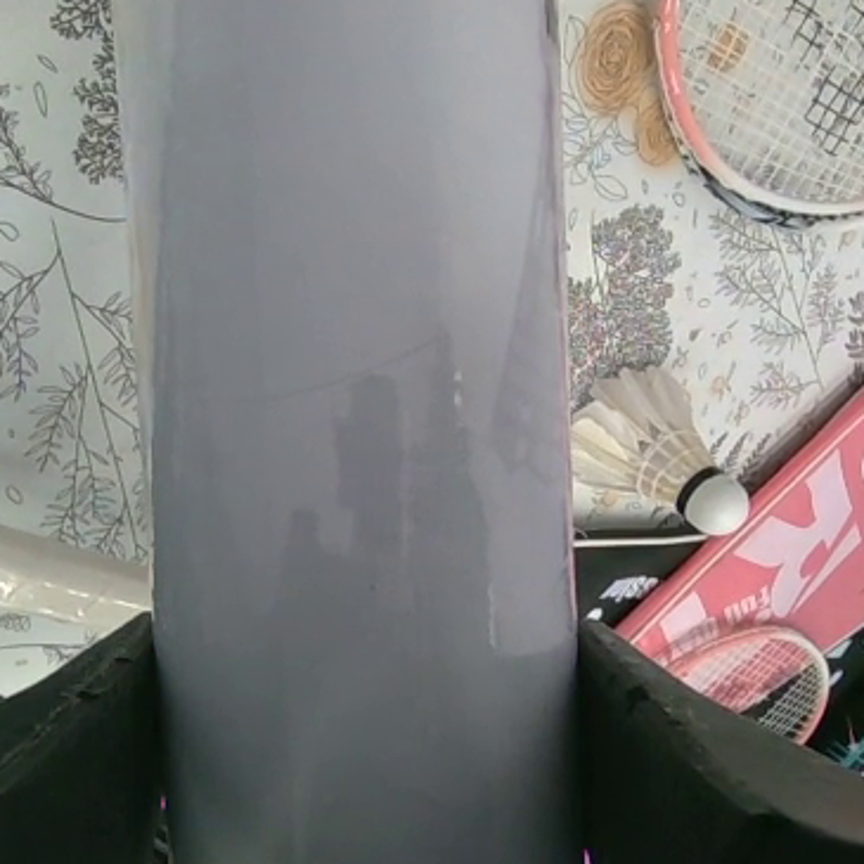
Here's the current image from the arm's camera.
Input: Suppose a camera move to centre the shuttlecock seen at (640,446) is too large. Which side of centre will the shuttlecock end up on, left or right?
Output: left
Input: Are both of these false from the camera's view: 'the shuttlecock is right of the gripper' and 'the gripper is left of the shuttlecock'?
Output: no
